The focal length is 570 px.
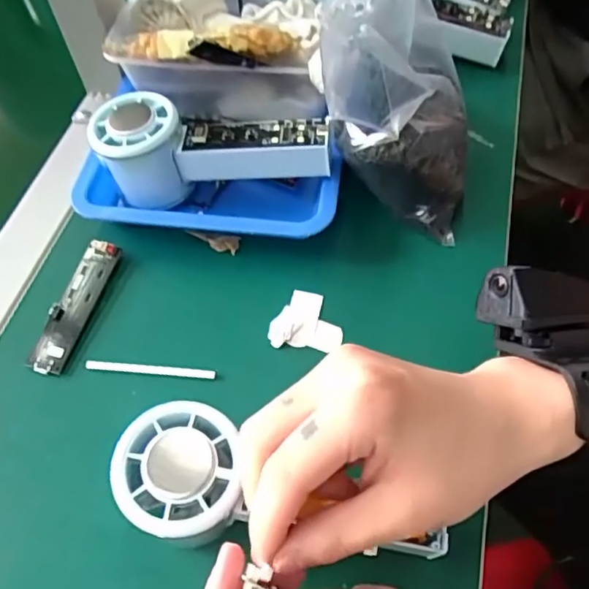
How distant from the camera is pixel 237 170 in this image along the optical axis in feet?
1.223

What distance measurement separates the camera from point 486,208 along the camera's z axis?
40.0 cm

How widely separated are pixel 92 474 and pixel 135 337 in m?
0.082

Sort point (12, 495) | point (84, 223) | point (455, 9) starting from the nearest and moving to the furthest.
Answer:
point (12, 495)
point (84, 223)
point (455, 9)

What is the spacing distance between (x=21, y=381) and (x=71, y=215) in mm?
110

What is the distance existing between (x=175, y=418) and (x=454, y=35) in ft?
1.231

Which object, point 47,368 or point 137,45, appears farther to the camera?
point 137,45

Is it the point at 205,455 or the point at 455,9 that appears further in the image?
the point at 455,9

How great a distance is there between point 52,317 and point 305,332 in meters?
0.155

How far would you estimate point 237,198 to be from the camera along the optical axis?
40.2cm

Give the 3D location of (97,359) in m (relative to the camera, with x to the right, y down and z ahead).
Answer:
(-0.117, 0.038, 0.340)

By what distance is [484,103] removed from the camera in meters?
0.451

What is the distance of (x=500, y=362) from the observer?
27.6 centimetres

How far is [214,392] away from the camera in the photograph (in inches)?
12.99

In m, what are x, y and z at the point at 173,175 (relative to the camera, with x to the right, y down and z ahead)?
(-0.079, -0.078, 0.376)

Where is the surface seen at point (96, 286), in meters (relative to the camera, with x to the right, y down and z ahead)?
(-0.127, -0.005, 0.366)

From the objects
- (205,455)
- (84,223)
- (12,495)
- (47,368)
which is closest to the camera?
(205,455)

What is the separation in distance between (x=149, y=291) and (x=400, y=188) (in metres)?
0.174

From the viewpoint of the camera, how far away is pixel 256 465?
0.228 m

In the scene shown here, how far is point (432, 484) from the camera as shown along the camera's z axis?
0.216m

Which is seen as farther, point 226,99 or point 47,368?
point 226,99

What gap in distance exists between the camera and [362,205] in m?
0.379

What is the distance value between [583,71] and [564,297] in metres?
0.480
